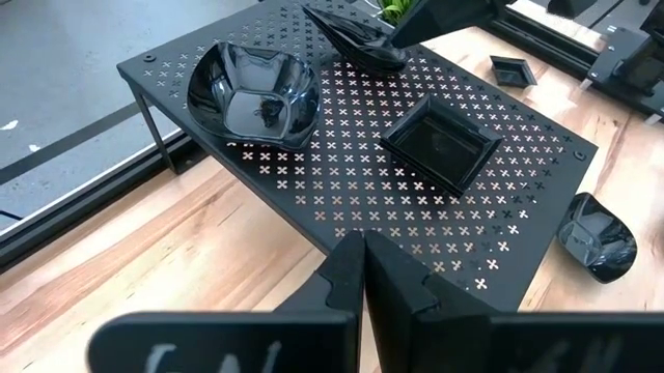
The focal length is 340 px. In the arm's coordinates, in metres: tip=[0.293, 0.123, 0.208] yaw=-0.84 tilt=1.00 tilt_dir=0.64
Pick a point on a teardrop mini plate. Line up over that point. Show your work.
Teardrop mini plate: at (352, 44)
Spot straight below the gripper: (334, 319)
Error right in the image ≈ 0.011 m
Error up in the image ≈ 0.208 m
Image right, in the arm's axes = (cos(yaw), sin(yaw)) = (cos(-0.84), sin(-0.84)) = (0.667, -0.745)
Image up, in the arm's axes = (-sin(yaw), cos(yaw)) = (0.745, 0.667)
Move = error right × image right + error up × image up = 0.011 × (0.667, -0.745) + 0.208 × (0.745, 0.667) = (0.162, 0.131) m
New position = tip + move = (0.293, 0.123) + (0.162, 0.131) = (0.455, 0.254) m
Length of the move = √(0.162² + 0.131²) = 0.208 m
Lined up before the move (within 0.02 m)? 0.208 ≥ 0.02, so no
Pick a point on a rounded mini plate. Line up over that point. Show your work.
Rounded mini plate: at (251, 92)
Spot straight below the gripper: (334, 319)
Error right in the image ≈ -0.063 m
Error up in the image ≈ 0.153 m
Image right, in the arm's axes = (cos(yaw), sin(yaw)) = (cos(-0.84), sin(-0.84)) = (0.667, -0.745)
Image up, in the arm's axes = (-sin(yaw), cos(yaw)) = (0.745, 0.667)
Move = error right × image right + error up × image up = -0.063 × (0.667, -0.745) + 0.153 × (0.745, 0.667) = (0.072, 0.149) m
New position = tip + move = (0.293, 0.123) + (0.072, 0.149) = (0.365, 0.272) m
Length of the move = √(0.072² + 0.149²) = 0.165 m
Lined up before the move (within 0.02 m)? 0.165 ≥ 0.02, so no
